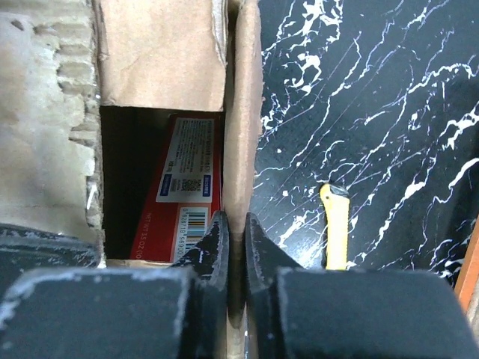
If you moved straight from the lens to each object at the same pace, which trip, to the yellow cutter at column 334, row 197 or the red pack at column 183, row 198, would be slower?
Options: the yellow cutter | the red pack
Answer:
the yellow cutter
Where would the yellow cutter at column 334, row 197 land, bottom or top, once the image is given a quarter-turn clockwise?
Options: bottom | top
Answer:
bottom
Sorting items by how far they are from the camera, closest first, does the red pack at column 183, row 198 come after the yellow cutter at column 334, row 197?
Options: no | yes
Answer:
no
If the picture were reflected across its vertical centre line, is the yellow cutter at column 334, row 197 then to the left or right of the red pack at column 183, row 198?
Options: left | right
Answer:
left
